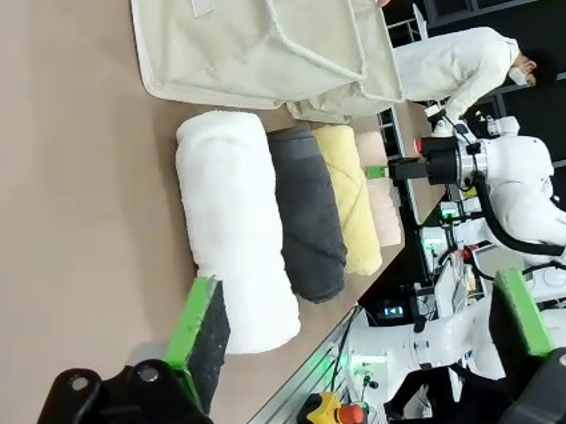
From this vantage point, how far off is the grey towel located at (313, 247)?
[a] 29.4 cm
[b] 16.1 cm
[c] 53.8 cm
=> [c]
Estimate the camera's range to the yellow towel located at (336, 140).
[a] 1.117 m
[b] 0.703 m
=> [b]
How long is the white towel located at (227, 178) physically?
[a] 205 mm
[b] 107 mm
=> [a]
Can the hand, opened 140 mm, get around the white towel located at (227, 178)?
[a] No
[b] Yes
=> [b]
